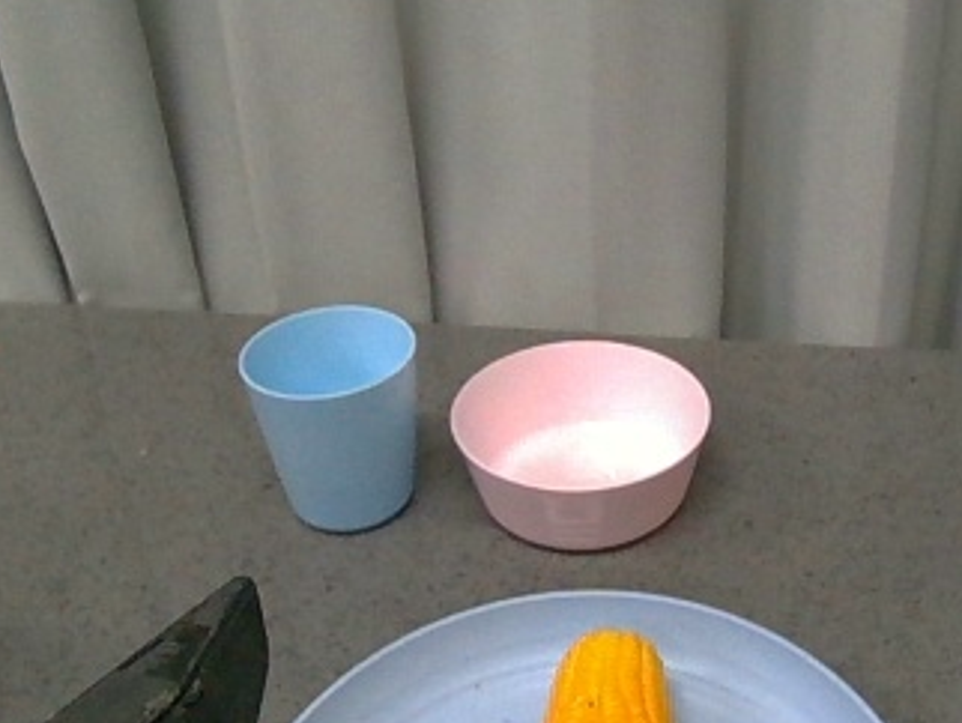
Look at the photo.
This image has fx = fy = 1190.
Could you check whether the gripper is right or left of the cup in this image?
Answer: Right.
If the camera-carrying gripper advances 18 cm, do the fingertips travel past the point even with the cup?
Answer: No.
